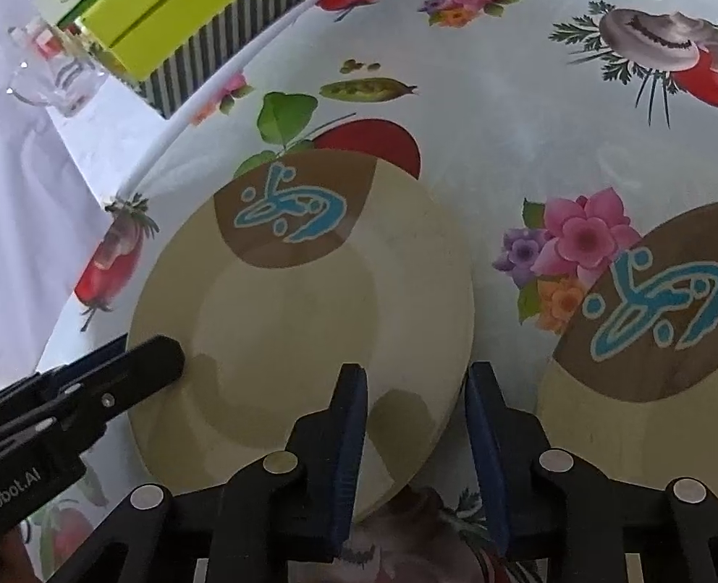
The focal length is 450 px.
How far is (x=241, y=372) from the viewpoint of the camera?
6.49 inches

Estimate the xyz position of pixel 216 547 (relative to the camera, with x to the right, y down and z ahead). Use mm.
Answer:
(-23, 39, 58)

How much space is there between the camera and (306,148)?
20.7cm

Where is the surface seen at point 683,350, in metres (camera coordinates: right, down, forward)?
(0.089, 0.018, 0.099)

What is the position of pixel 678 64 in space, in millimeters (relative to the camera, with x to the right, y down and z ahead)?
(141, -101, 142)

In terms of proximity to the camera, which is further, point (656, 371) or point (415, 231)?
point (415, 231)

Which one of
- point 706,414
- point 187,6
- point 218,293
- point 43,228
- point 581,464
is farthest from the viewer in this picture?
point 43,228

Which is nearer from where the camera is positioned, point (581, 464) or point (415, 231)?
point (581, 464)

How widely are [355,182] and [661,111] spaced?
12.8cm

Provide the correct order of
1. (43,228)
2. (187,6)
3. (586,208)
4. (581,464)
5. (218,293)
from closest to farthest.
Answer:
(581,464)
(586,208)
(218,293)
(187,6)
(43,228)

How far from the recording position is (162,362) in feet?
0.530

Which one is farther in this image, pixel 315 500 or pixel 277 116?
pixel 277 116

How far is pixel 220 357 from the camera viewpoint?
0.171 meters

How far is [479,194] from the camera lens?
6.21 inches

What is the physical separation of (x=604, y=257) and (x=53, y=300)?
116.4 cm

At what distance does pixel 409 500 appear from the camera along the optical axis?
0.415ft

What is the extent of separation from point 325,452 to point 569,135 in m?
0.144

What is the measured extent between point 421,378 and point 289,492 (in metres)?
0.062

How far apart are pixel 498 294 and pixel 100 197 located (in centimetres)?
29.5

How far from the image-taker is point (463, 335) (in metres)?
0.121

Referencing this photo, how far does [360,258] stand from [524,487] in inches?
4.00

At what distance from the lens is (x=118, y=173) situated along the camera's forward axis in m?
0.293

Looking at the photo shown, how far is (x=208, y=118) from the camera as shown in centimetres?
25.5
